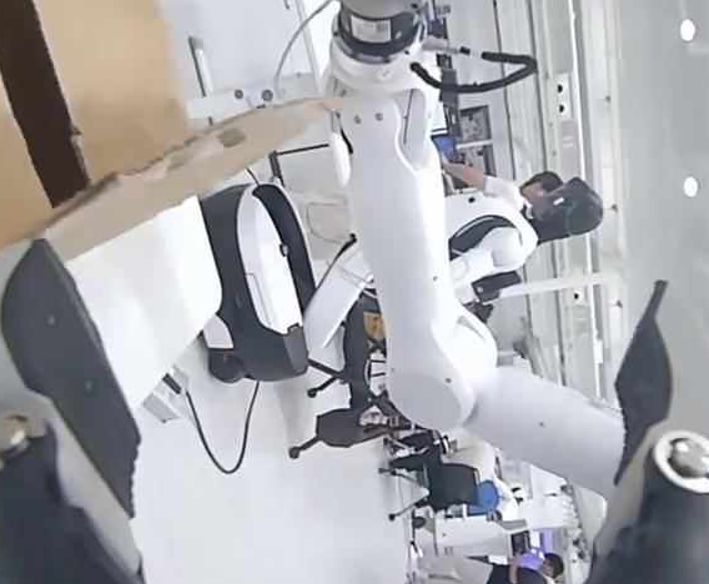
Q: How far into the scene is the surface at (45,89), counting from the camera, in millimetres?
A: Estimated at 255 millimetres.
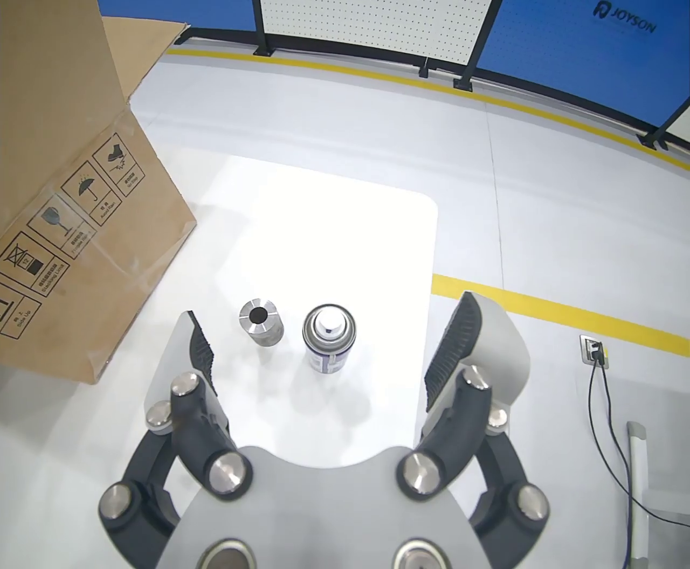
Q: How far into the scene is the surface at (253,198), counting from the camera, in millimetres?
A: Estimated at 383 millimetres.
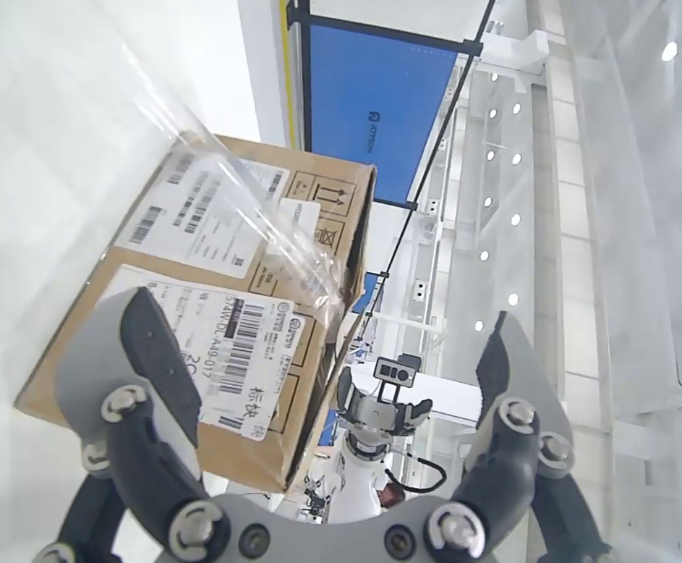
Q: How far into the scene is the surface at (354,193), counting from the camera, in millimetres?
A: Estimated at 264 millimetres.
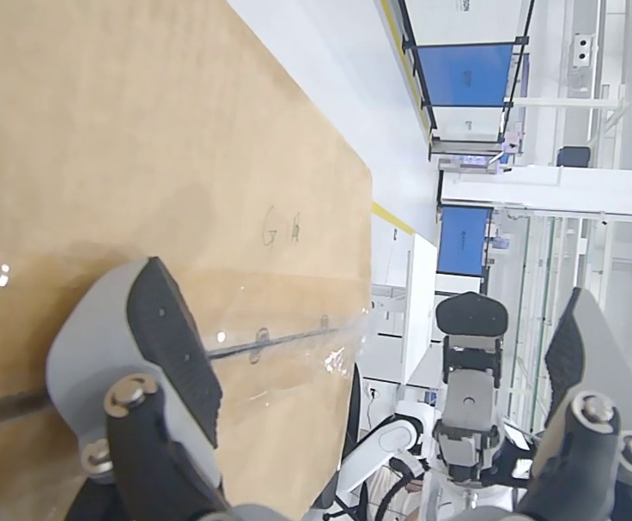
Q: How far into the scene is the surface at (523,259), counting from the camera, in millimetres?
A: Estimated at 6542 millimetres.
